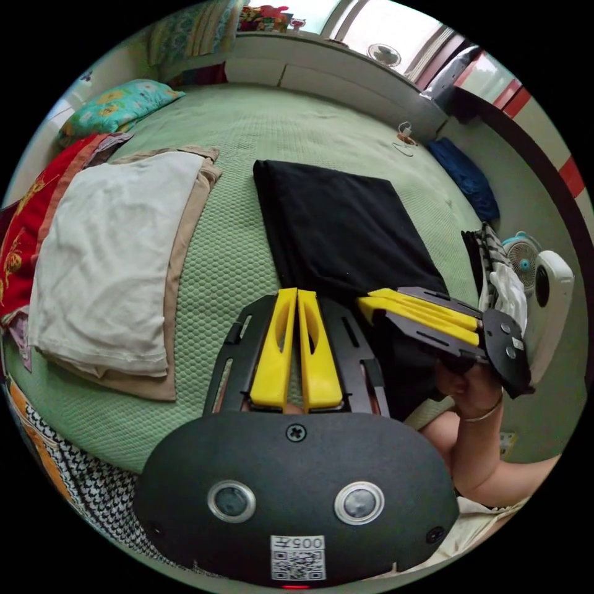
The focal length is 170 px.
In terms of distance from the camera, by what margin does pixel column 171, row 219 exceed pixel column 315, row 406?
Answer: Subtracting the depth of pixel column 315, row 406 from that of pixel column 171, row 219 gives 0.104 m.
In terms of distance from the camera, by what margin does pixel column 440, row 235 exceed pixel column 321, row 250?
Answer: Subtracting the depth of pixel column 321, row 250 from that of pixel column 440, row 235 gives 0.135 m.
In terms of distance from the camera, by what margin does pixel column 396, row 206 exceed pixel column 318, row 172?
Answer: Subtracting the depth of pixel column 318, row 172 from that of pixel column 396, row 206 gives 0.054 m.
